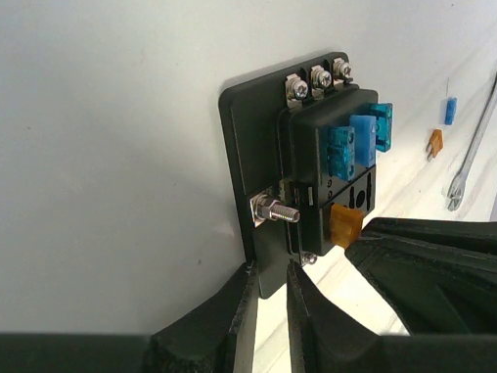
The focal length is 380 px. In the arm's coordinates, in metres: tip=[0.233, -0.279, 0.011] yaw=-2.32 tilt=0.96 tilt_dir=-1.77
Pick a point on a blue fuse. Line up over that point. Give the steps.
Blue fuse: pixel (340, 150)
Going straight down, the gripper lands at: (255, 266)
Gap right in the image ≈ 0.014 m
Gap up in the image ≈ 0.048 m
Image right, in the arm's axes = (cos(yaw), sin(yaw)) = (cos(-2.32), sin(-2.32)) = (-0.681, -0.732)
Image up, in the arm's axes = (-sin(yaw), cos(yaw)) = (0.732, -0.681)
Move = gap right × image right + gap up × image up = 0.014 × (-0.681, -0.732) + 0.048 × (0.732, -0.681) = (0.026, -0.043) m
Goal = tip + move = (0.233, -0.279) + (0.026, -0.043) = (0.259, -0.322) m
Length of the move = √(0.026² + (-0.043)²) = 0.050 m
Already lined up (within 0.02 m)? 0.050 ≥ 0.02, so no
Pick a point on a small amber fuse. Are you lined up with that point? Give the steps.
Small amber fuse: pixel (346, 220)
Going straight down, the gripper lands at: (255, 266)
Gap right in the image ≈ 0.018 m
Gap up in the image ≈ 0.021 m
Image right, in the arm's axes = (cos(yaw), sin(yaw)) = (cos(-2.32), sin(-2.32)) = (-0.681, -0.732)
Image up, in the arm's axes = (-sin(yaw), cos(yaw)) = (0.732, -0.681)
Move = gap right × image right + gap up × image up = 0.018 × (-0.681, -0.732) + 0.021 × (0.732, -0.681) = (0.003, -0.027) m
Goal = tip + move = (0.233, -0.279) + (0.003, -0.027) = (0.236, -0.306) m
Length of the move = √(0.003² + (-0.027)²) = 0.027 m
Lined up (within 0.02 m)? 0.027 ≥ 0.02, so no
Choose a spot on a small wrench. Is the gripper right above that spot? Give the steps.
Small wrench: pixel (458, 188)
Going straight down, the gripper lands at: (255, 266)
Gap right in the image ≈ 0.293 m
Gap up in the image ≈ -0.051 m (as if seen from straight overhead; perspective puts the point's pixel above the landing spot)
Image right, in the arm's axes = (cos(yaw), sin(yaw)) = (cos(-2.32), sin(-2.32)) = (-0.681, -0.732)
Image up, in the arm's axes = (-sin(yaw), cos(yaw)) = (0.732, -0.681)
Move = gap right × image right + gap up × image up = 0.293 × (-0.681, -0.732) + (-0.051) × (0.732, -0.681) = (-0.237, -0.180) m
Goal = tip + move = (0.233, -0.279) + (-0.237, -0.180) = (-0.004, -0.459) m
Length of the move = √((-0.237)² + (-0.180)²) = 0.298 m
Lined up (within 0.02 m)? 0.298 ≥ 0.02, so no
